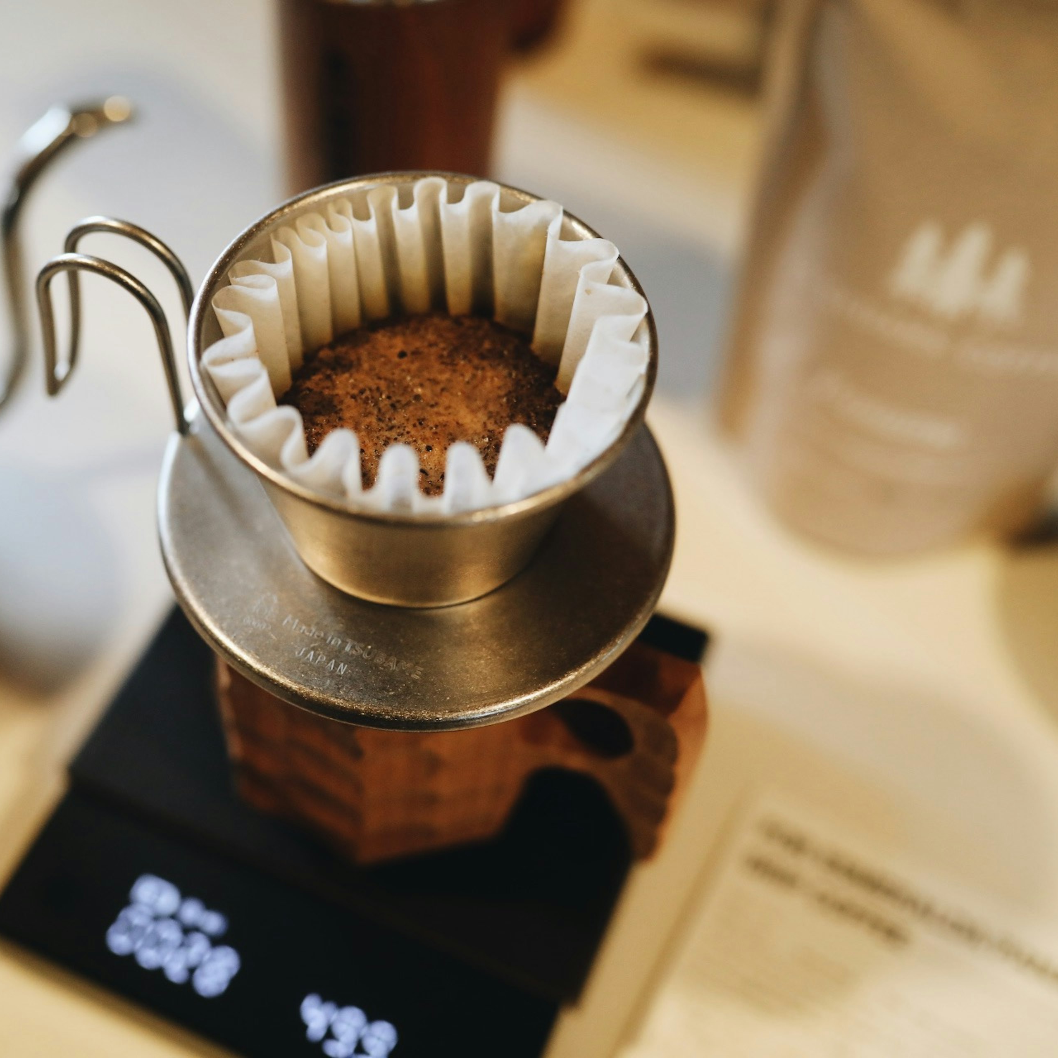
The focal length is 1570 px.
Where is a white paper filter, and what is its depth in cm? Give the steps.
Position in the image: (418, 281)
Edge pixels: (212, 344), (647, 335)
Apparent size = sqrt((647 - 212)^2 + (344 - 335)^2) = 435 px
Physical size: about 9.5 cm
Distance from the camera = focal length * physical size / apparent size = 1570 * 9.5 / 435 = 34.3 cm
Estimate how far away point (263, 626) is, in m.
0.36
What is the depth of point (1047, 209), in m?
0.44
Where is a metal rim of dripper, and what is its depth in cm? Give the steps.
Position in the image: (323, 499)
Edge pixels: (195, 308), (642, 418)
Apparent size = sqrt((642 - 195)^2 + (418 - 308)^2) = 460 px
Physical size: about 9.3 cm
Distance from the camera = focal length * physical size / apparent size = 1570 * 9.3 / 460 = 31.7 cm
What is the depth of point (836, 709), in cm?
53.7
